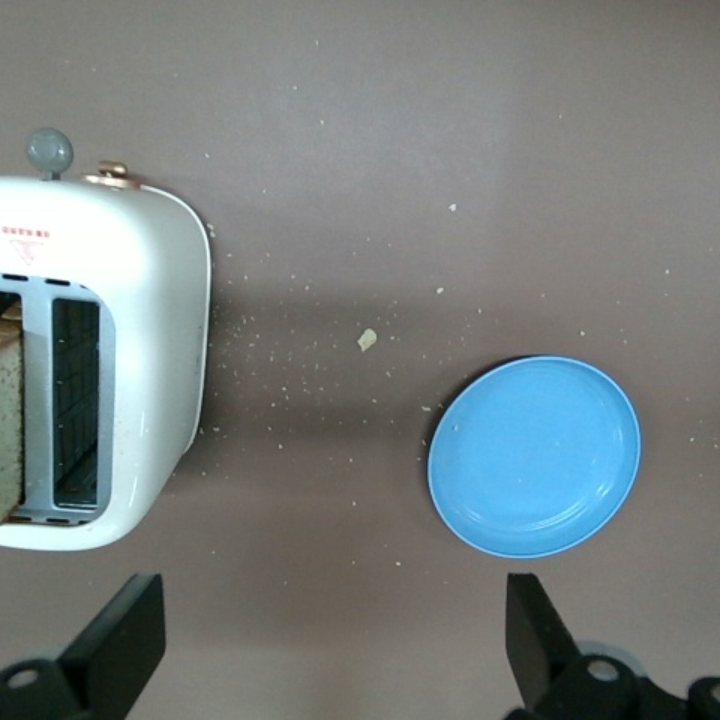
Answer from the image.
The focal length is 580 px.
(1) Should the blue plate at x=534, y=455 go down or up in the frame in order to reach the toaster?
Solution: up
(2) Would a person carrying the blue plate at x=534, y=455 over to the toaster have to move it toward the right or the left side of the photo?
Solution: left
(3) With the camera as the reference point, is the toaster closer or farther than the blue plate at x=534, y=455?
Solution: closer
